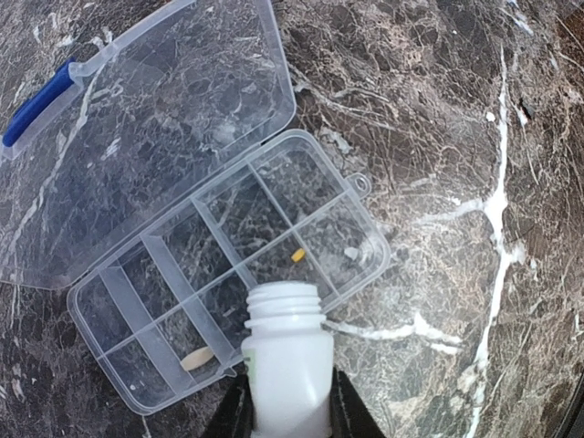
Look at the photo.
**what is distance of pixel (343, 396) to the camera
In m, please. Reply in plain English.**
From where the picture was taken, pixel (343, 396) is about 0.075 m away.

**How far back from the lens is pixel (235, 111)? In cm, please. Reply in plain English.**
Relative to the camera, pixel (235, 111) sits at a depth of 13.5 cm.

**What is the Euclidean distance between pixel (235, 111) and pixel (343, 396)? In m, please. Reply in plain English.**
Taking depth into account, pixel (235, 111) and pixel (343, 396) are 0.120 m apart.

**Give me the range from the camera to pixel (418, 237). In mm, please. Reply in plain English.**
The distance from the camera to pixel (418, 237) is 127 mm.

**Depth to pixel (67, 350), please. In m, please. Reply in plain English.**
From the viewpoint of this photo, pixel (67, 350) is 0.127 m away.

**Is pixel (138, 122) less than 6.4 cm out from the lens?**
no

